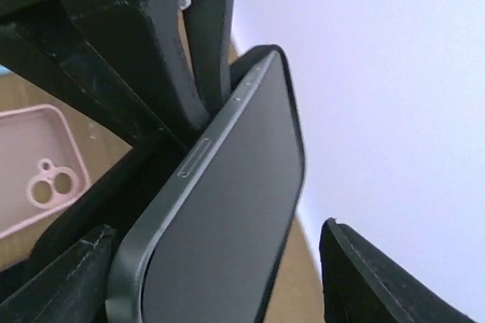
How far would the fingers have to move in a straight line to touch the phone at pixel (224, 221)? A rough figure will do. Around 19 mm, I'd say.
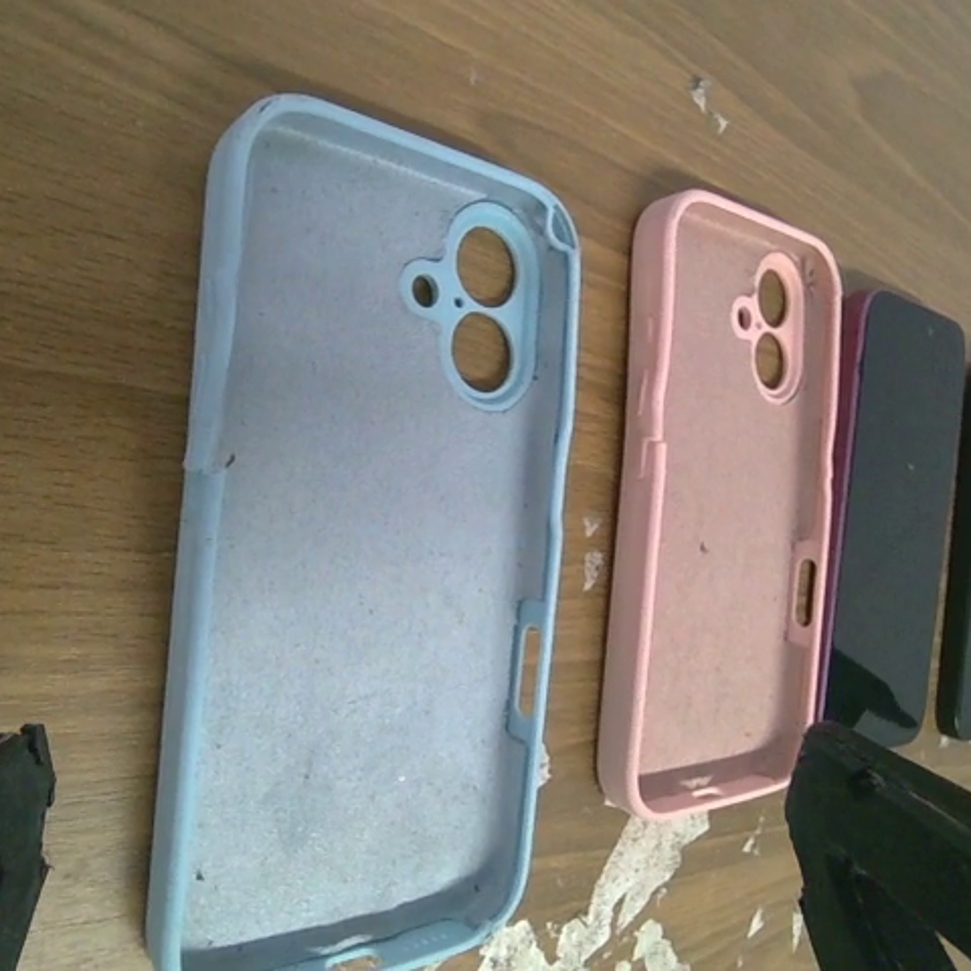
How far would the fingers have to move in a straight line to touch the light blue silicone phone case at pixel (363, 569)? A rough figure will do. Around 55 mm, I'd say.
